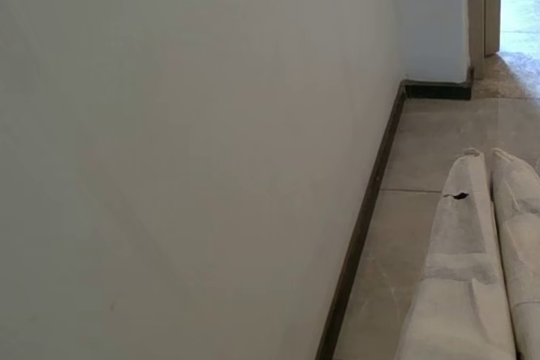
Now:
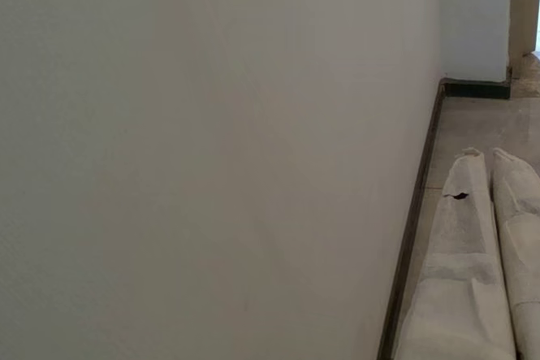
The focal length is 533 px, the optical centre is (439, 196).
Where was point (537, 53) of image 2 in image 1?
[501, 53]
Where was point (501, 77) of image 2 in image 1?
[461, 78]
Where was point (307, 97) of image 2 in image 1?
[201, 104]
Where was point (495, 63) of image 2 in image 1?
[455, 64]
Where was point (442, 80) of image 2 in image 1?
[403, 82]
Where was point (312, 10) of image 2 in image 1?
[205, 18]
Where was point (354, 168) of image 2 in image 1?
[274, 172]
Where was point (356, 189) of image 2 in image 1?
[279, 193]
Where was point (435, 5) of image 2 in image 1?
[390, 7]
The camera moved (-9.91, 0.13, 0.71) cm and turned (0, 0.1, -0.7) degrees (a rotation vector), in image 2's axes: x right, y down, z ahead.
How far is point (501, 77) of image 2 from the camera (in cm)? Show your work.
Same point in image 1: (461, 78)
Lens distortion: small
With the camera's turn undone = (461, 78) rotated by (0, -0.1, 0.7) degrees = (462, 78)
Parallax in x = 462 - 501 = -39 px
Pixels from centre = 462 - 439 = 23 px
Depth = (focal length * move right - pixels from centre * move ahead) / parallax = (533 * (-9.91) - 23 * 0.71) / (-39) = (-5282.03 - 16.33) / (-39) = -5298.36 / (-39) = 135.9 cm
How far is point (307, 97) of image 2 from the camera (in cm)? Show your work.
Same point in image 1: (201, 104)
Lens distortion: small
With the camera's turn undone = (201, 104) rotated by (0, -0.1, 0.7) degrees = (201, 101)
Parallax in x = 201 - 307 = -106 px
Pixels from centre = 201 - 439 = -238 px
Depth = (focal length * move right - pixels from centre * move ahead) / parallax = (533 * (-9.91) - (-238) * 0.71) / (-106) = (-5282.03 - (-168.98)) / (-106) = -5113.05 / (-106) = 48.2 cm
